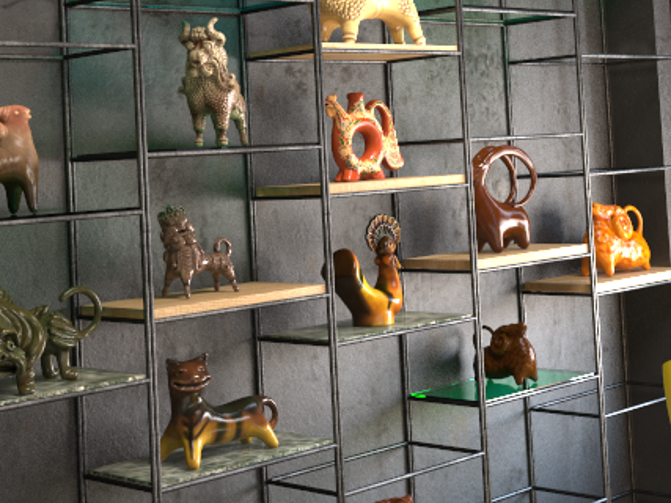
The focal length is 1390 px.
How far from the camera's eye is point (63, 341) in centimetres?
282

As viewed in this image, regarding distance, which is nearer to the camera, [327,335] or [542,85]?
[327,335]

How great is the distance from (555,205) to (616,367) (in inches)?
23.1

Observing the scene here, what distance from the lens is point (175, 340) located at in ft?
10.7

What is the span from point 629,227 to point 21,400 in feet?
6.80

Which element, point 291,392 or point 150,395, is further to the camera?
point 291,392

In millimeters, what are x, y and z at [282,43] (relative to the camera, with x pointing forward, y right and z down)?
(3451, -134, -519)

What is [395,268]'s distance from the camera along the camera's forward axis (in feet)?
11.4

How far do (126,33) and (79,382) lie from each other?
0.81 m

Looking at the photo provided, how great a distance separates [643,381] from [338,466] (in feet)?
5.06

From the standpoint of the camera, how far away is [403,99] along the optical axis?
3750 millimetres

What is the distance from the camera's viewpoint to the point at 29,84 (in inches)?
117

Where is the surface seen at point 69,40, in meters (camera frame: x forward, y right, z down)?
(3.03, -0.58, -0.46)

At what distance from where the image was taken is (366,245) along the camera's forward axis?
3661 mm

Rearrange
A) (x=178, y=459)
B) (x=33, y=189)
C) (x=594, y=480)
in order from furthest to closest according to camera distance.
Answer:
(x=594, y=480)
(x=178, y=459)
(x=33, y=189)

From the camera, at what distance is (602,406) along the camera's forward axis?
3.92 meters

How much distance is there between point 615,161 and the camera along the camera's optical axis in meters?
4.42

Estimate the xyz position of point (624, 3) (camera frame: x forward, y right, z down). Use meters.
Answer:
(4.33, 0.92, -0.78)

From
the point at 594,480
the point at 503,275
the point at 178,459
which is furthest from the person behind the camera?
the point at 594,480

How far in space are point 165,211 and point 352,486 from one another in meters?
0.97

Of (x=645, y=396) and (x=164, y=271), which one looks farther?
(x=645, y=396)

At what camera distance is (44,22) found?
118 inches

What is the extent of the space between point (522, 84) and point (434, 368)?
897 mm
